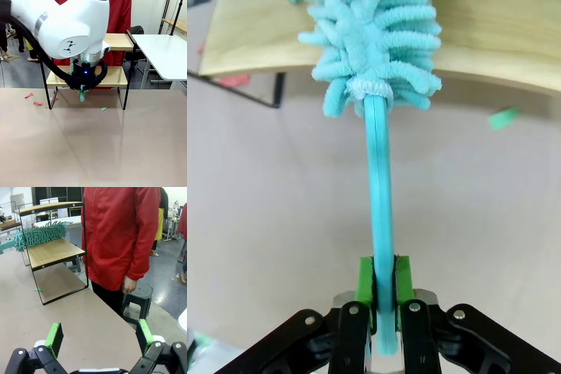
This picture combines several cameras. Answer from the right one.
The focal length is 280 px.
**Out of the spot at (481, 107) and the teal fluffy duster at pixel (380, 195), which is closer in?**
The teal fluffy duster at pixel (380, 195).

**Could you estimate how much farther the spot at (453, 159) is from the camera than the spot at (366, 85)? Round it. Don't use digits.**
Twenty-one centimetres.

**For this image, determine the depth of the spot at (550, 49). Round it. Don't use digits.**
Sixteen centimetres.

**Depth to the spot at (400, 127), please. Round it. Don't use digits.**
Thirty-four centimetres.

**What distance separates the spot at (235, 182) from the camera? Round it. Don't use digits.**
Thirty-seven centimetres.

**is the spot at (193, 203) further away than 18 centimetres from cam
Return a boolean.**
True

